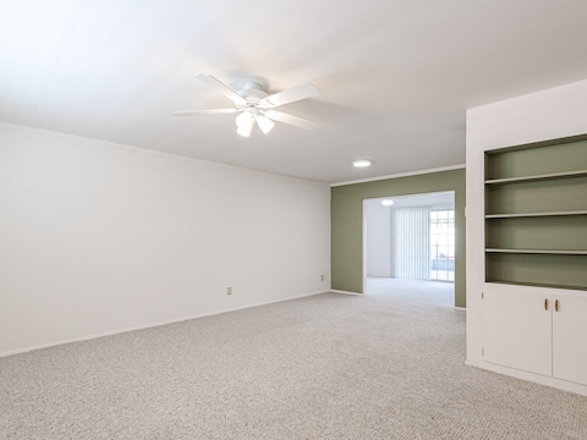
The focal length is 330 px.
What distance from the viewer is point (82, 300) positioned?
385 centimetres

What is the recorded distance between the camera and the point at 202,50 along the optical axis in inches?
83.5

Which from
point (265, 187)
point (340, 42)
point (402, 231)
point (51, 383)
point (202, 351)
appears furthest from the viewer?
point (402, 231)

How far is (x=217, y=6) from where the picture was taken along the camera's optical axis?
1.73 metres

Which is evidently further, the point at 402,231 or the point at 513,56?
the point at 402,231

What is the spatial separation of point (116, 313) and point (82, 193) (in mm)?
1539

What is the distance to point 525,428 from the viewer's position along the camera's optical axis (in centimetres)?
213

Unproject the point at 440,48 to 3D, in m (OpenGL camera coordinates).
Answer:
(0.91, 1.07, -2.14)

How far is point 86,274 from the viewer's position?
3899mm

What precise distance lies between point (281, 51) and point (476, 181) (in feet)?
7.03

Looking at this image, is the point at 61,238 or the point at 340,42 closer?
the point at 340,42

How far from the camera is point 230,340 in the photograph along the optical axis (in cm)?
387

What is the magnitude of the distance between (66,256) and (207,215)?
6.43 feet

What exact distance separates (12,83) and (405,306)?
19.3ft

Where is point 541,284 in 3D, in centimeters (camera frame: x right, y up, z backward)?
(217, -57, -299)

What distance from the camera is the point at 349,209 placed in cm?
709

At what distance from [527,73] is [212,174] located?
4.08m

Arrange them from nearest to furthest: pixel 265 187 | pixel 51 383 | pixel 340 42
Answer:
1. pixel 340 42
2. pixel 51 383
3. pixel 265 187

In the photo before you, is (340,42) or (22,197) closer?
(340,42)

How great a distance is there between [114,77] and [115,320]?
300cm

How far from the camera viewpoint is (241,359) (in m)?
3.25

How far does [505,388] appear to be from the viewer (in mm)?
2690

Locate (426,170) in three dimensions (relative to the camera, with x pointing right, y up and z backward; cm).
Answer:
(233, 86, -599)
